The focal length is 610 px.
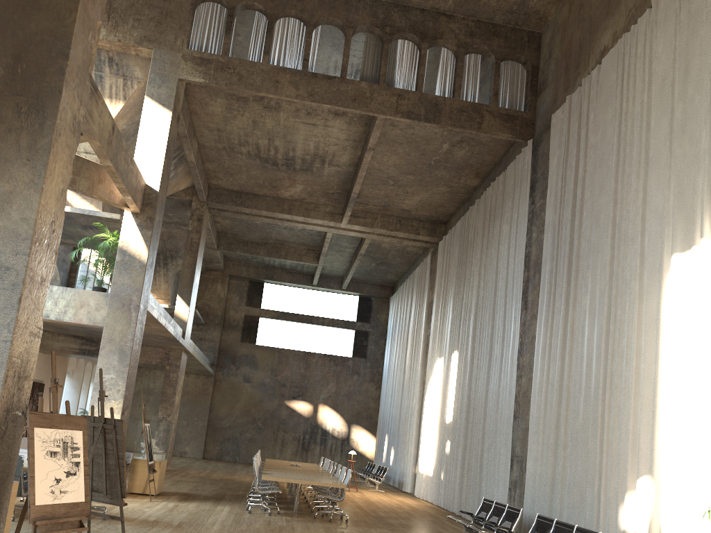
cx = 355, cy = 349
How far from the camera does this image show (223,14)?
1369 cm

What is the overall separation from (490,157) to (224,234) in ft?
41.8

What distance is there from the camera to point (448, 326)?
18.5 m

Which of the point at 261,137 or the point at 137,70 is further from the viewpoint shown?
the point at 261,137

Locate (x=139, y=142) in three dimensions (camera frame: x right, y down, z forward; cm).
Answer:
(-449, -430, 1272)

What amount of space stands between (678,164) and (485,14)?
7.99 meters

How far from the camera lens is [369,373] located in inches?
1172

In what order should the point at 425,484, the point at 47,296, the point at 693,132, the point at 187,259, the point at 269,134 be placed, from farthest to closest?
1. the point at 187,259
2. the point at 425,484
3. the point at 269,134
4. the point at 47,296
5. the point at 693,132

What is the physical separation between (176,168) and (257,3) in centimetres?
612

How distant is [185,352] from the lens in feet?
65.2

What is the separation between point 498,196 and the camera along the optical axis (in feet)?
50.4

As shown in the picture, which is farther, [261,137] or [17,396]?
[261,137]

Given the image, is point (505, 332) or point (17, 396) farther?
point (505, 332)

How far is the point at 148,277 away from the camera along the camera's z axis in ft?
41.5

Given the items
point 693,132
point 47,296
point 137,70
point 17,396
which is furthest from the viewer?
point 137,70

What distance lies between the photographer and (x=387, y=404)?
26994 mm

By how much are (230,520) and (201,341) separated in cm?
1898

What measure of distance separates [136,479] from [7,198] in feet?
27.4

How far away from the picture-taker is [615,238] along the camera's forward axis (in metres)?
9.41

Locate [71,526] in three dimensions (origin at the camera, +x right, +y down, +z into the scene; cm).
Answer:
(-256, 160, 550)

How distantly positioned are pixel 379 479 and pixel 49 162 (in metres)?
17.2

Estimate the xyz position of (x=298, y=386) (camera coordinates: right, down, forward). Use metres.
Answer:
(-2.74, 1.78, 29.22)

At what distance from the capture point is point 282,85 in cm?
1331
